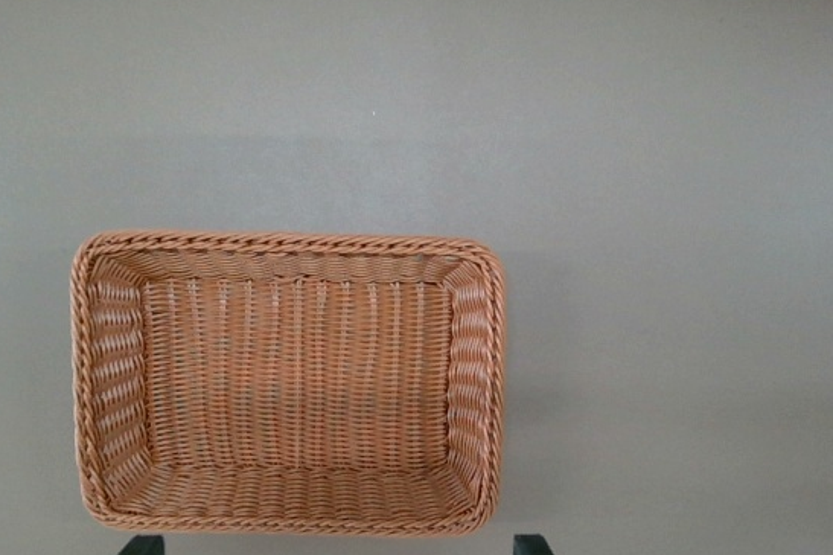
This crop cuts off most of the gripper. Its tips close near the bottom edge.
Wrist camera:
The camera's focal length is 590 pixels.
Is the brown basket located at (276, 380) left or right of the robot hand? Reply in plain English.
I'm going with left.
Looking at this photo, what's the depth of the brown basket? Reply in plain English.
It's roughly 53 cm from the lens.
